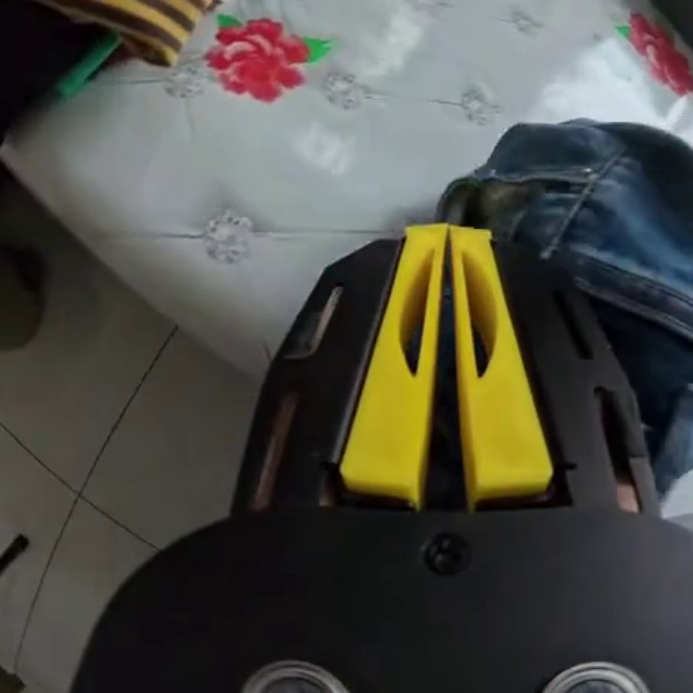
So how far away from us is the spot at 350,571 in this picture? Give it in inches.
about 2.2 inches
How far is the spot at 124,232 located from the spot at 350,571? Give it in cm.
about 29.8 centimetres
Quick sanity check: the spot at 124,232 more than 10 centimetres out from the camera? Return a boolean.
true
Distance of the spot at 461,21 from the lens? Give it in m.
about 0.329 metres
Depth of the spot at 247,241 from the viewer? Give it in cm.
about 28.8 centimetres
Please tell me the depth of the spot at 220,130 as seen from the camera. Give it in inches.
about 11.2 inches
